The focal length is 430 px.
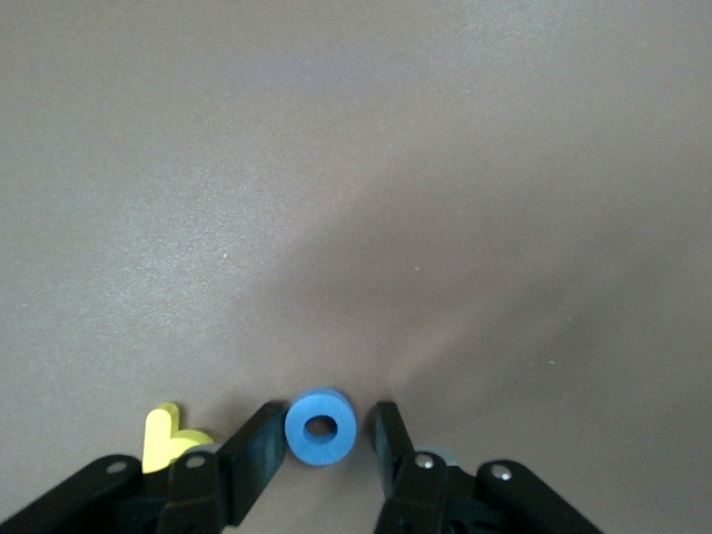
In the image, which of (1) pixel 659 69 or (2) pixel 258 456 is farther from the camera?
(1) pixel 659 69

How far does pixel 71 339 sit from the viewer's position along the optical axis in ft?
0.50

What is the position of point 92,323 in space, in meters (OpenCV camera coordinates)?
(-0.094, 0.019, 0.151)

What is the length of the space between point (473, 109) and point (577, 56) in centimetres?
4.3

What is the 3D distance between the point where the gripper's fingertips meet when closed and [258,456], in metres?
0.04

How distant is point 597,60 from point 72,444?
234 mm

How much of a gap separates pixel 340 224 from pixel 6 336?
125 millimetres

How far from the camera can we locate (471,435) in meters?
0.16

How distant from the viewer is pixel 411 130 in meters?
0.15

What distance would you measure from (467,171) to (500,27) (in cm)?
5.4

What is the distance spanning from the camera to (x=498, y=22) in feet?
0.51

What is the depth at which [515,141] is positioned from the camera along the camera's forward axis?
155 millimetres

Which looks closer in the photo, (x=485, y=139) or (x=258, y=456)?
(x=258, y=456)

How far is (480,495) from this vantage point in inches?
4.09

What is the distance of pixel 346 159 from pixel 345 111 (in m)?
0.02

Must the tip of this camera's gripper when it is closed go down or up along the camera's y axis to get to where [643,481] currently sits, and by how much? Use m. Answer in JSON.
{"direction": "down", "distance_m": 0.019}

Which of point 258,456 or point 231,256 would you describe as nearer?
point 258,456

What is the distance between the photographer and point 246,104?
152 mm

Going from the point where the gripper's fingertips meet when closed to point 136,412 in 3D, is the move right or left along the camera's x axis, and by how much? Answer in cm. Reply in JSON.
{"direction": "left", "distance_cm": 6.9}

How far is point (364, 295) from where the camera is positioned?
0.15m

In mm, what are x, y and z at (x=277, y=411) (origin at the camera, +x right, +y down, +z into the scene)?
(-28, 49, 149)

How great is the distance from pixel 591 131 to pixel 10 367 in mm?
224

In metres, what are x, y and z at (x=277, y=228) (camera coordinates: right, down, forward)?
(-0.029, -0.014, 0.153)

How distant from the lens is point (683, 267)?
0.516 feet

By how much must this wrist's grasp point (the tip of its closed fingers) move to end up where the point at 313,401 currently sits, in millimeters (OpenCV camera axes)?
(-5, -15, -19)
